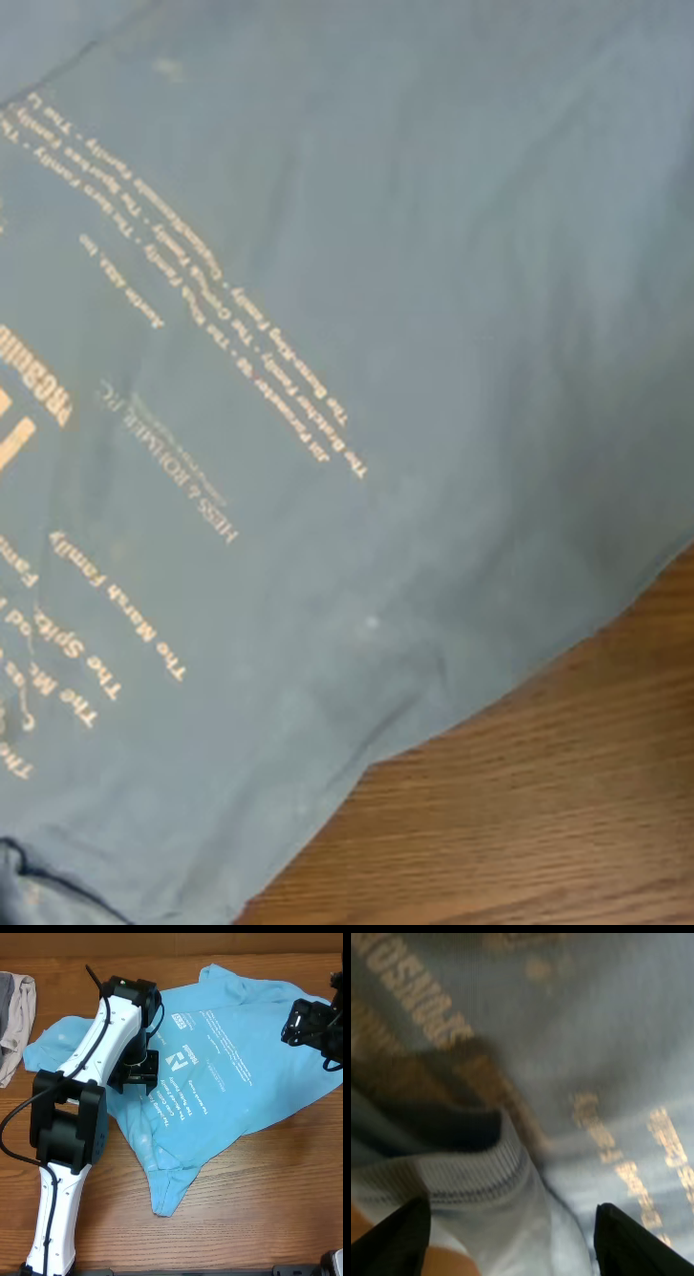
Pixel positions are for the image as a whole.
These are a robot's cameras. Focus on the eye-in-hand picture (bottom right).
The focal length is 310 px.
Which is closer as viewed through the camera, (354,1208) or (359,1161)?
(359,1161)

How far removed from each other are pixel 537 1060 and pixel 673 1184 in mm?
85

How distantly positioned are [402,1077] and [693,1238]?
0.160 m

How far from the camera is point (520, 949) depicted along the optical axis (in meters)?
0.076

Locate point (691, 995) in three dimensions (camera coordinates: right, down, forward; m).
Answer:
(0.044, -0.029, 0.082)

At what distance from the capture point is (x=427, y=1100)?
103 millimetres

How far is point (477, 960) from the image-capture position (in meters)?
0.077

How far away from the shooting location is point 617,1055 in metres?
0.093

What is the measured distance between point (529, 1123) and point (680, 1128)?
54mm

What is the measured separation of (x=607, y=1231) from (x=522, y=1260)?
2.18 inches

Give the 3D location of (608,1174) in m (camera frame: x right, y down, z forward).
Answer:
(0.036, 0.029, 0.129)

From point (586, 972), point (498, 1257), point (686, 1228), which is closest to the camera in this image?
point (586, 972)

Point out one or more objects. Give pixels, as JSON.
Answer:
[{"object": "ribbed band", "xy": [465, 1176]}]

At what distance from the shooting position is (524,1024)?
0.286 feet

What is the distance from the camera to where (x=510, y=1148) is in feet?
0.335

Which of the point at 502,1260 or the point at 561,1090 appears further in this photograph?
the point at 502,1260

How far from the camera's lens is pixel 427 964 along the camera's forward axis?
0.253 ft

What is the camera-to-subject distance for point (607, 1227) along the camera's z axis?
0.276 feet
